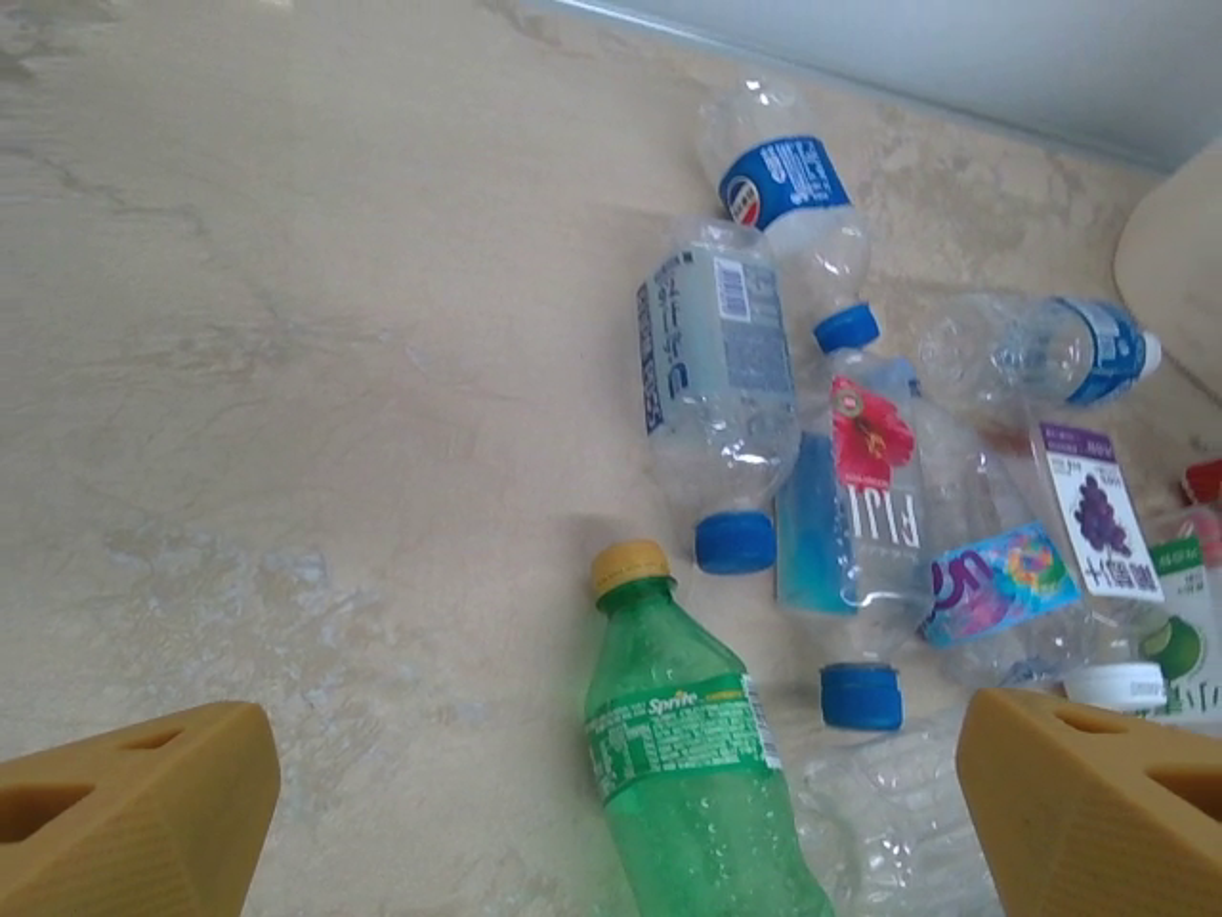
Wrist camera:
The width across the blue cap at pixel <736, 543> works out to 1.3 inches.
Out of the green bottle and the blue cap at pixel <736, 543>, the one further from the camera is the blue cap.
